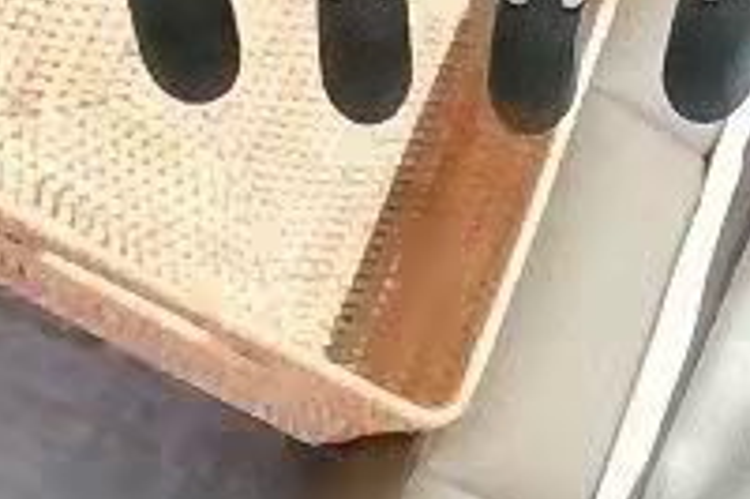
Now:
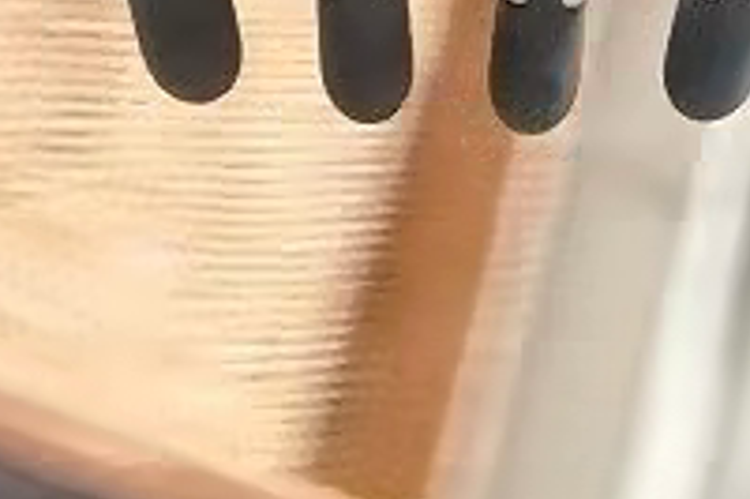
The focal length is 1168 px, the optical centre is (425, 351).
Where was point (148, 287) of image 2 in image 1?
[207, 189]
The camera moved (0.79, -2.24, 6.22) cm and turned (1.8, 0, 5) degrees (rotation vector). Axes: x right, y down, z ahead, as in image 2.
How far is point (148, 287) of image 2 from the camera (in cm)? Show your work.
Match in image 1: (207, 189)
Lens distortion: small
With the camera's turn undone = (207, 189) rotated by (-1.8, 0, -5) degrees = (196, 246)
Disparity in x = 196 - 148 = 48 px
Pixels from centre = 196 - 425 = -229 px
Depth = (focal length · move right - pixels from centre · move ahead) / disparity = (1168 · 0.79 - (-229) · 6.22) / 48 = (922.72 - (-1424.38)) / 48 = 2347.1 / 48 = 48.9 cm
